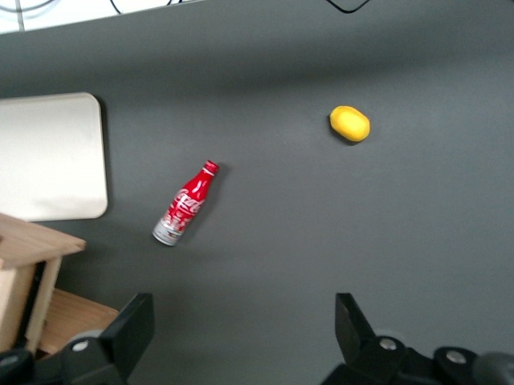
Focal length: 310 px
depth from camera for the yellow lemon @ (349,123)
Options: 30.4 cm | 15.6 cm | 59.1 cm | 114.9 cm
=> 59.1 cm
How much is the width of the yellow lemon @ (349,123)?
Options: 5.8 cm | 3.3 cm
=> 5.8 cm
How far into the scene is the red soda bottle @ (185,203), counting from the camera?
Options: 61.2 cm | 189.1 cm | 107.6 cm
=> 61.2 cm
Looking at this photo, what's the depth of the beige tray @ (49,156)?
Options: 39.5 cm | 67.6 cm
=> 67.6 cm
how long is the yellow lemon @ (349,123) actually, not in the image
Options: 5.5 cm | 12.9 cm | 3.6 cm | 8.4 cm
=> 8.4 cm
